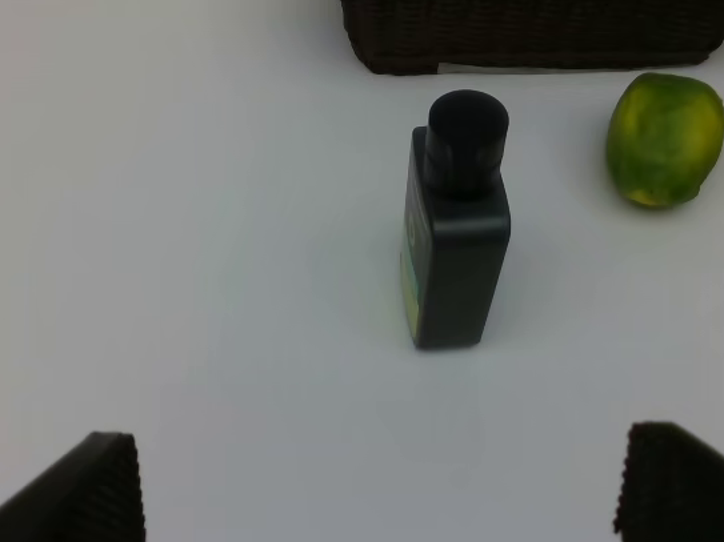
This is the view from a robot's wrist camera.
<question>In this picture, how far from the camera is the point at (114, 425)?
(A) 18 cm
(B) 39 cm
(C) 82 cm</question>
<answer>B</answer>
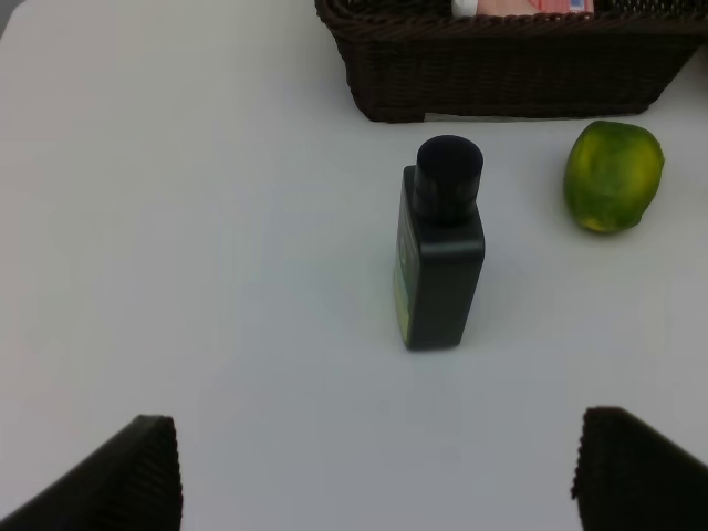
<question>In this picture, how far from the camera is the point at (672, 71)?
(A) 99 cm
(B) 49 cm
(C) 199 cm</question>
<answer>B</answer>
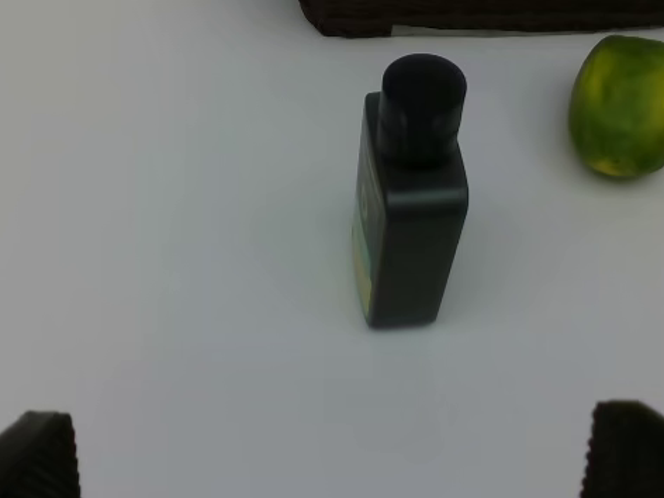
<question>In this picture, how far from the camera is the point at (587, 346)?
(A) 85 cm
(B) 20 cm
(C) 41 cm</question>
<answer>C</answer>
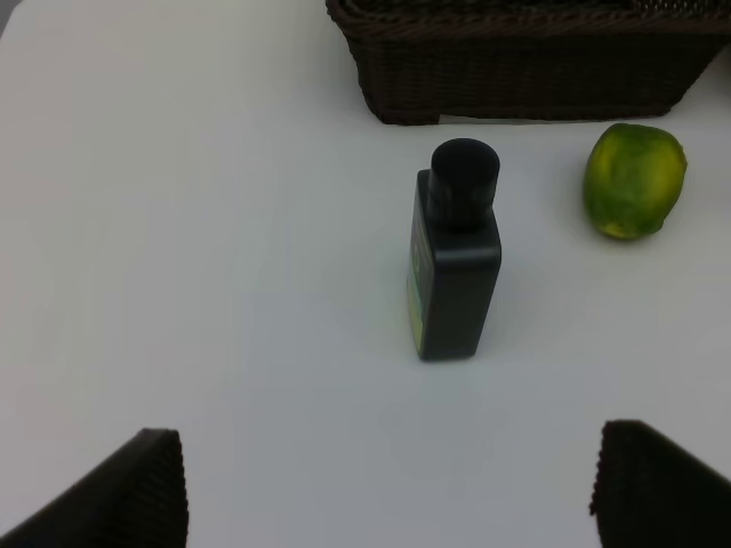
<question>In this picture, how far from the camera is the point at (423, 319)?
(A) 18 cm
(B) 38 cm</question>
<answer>B</answer>
